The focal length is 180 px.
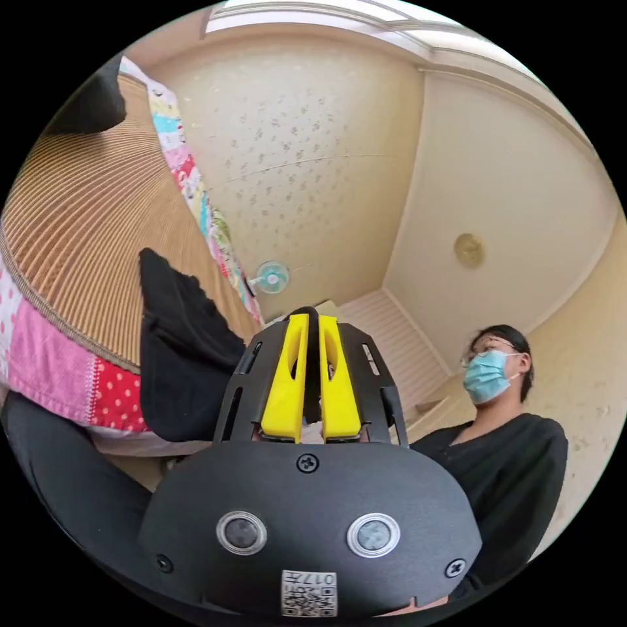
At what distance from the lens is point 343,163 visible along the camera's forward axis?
1.51 metres

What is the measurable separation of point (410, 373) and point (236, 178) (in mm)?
3739

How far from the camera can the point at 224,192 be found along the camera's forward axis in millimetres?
1256

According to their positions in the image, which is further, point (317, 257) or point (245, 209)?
point (317, 257)

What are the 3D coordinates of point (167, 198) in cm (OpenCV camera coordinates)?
(-52.8, -42.9, 44.4)

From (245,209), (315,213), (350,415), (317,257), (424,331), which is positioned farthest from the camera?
(424,331)

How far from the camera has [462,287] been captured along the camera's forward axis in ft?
7.24

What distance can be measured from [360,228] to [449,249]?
1.35 m

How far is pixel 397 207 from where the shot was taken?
2.33 metres

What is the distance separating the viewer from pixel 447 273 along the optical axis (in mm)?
2365

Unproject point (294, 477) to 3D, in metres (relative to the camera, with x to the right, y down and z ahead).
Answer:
(-0.006, 0.048, 0.043)

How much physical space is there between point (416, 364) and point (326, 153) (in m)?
3.52

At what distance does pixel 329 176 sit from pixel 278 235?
847 mm

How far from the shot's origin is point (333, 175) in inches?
62.53

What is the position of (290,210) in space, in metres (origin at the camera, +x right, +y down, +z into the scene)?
(-0.255, -1.130, 1.723)

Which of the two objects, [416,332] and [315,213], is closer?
[315,213]

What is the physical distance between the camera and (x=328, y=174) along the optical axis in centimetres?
155.6

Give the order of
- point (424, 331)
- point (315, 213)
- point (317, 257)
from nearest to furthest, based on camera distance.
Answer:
1. point (315, 213)
2. point (317, 257)
3. point (424, 331)

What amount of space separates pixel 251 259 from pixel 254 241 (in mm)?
214

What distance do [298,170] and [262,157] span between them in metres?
0.38

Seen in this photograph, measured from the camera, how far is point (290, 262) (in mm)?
2262

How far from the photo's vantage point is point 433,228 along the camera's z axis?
220.9 centimetres

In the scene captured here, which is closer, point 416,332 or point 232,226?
point 232,226
